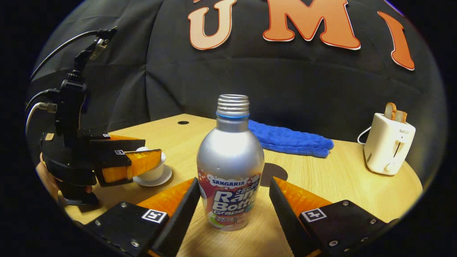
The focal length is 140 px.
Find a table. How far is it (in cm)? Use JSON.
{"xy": [338, 177], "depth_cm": 26.5}
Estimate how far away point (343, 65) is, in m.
0.341
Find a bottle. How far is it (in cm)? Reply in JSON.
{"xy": [230, 169], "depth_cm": 10.4}
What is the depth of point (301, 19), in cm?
34.1
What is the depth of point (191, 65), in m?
0.670
